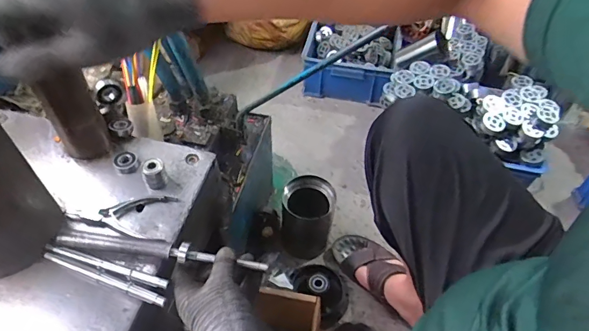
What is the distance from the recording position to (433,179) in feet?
1.82

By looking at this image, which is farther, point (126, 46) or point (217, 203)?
point (217, 203)

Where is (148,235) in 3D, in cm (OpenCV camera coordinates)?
(-18.6, 8.9, 53.2)

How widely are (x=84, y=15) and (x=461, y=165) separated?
1.501ft

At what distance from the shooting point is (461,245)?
56.1 cm

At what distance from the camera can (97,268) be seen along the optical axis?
1.618 feet

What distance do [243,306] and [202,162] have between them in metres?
0.25

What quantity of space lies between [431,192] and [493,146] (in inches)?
22.88

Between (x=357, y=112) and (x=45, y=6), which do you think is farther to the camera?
(x=357, y=112)

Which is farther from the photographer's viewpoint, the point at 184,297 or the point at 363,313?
the point at 363,313

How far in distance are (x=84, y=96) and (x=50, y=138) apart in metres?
0.12

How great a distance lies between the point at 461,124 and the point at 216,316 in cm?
40.2

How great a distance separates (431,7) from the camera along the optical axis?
0.35 metres

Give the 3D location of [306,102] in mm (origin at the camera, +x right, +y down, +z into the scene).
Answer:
(40, -211, 1399)

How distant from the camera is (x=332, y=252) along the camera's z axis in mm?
1016

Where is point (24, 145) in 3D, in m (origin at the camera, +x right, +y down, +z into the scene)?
(-0.413, -0.031, 0.640)

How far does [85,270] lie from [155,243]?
8.3 centimetres

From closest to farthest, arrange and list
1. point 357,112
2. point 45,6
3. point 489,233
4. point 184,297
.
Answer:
point 45,6, point 184,297, point 489,233, point 357,112

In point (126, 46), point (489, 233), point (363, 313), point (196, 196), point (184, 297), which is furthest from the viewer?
point (363, 313)

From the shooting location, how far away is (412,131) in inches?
21.62

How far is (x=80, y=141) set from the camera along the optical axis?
1.972 feet

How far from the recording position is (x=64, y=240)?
0.51 meters

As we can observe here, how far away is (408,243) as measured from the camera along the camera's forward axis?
0.58 m
